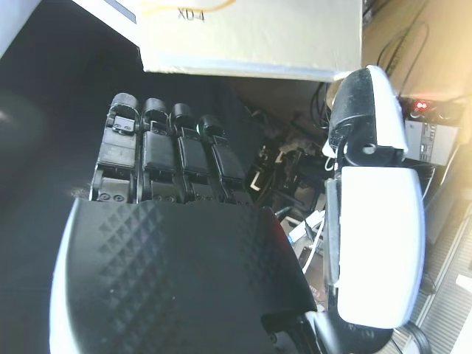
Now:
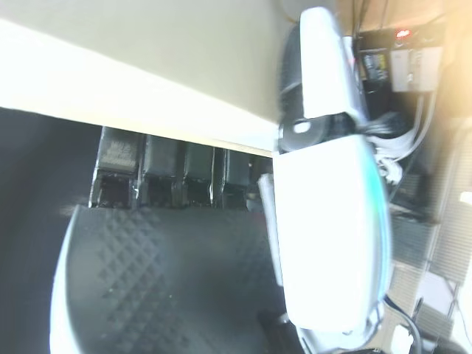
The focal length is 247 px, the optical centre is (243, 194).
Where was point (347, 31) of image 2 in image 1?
hidden
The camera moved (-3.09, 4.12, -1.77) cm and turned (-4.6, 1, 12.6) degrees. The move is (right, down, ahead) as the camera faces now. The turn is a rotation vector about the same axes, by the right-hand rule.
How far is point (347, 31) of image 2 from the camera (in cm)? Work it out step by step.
In image 1: hidden, so can't triangulate
Depth ≈ 56.6 cm
